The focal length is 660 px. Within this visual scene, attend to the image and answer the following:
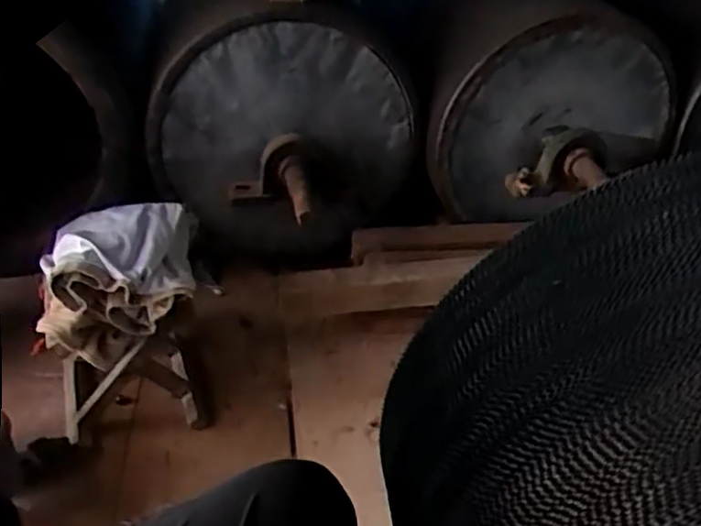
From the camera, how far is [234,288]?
1.517 meters

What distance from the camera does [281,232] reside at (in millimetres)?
1437

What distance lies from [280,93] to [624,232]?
36.16 inches

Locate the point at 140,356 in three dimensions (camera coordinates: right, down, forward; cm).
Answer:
(-36.3, 16.2, 114.3)

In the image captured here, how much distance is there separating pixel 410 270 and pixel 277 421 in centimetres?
38.3

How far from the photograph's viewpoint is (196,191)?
140.1 cm

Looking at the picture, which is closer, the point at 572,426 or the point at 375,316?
the point at 572,426

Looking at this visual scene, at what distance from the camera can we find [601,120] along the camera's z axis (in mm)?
1395

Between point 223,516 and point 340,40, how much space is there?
3.102 feet

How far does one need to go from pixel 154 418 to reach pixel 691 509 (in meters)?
1.008

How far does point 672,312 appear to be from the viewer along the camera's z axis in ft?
1.535

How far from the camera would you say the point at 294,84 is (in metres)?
1.295

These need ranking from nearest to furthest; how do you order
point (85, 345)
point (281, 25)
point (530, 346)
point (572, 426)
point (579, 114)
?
point (572, 426) < point (530, 346) < point (85, 345) < point (281, 25) < point (579, 114)

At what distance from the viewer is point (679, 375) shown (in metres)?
0.431

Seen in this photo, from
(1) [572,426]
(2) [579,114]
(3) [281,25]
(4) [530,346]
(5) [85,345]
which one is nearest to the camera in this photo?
(1) [572,426]

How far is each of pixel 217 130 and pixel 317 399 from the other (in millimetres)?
590

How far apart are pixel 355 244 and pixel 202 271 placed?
370mm

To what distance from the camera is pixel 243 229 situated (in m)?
1.465

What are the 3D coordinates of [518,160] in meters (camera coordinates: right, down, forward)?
(0.350, -0.213, 1.379)

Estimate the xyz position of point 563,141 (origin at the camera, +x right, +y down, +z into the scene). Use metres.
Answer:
(0.424, -0.242, 1.320)

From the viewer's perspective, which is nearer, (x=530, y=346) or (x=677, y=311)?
(x=677, y=311)

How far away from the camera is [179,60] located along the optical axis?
1257 mm
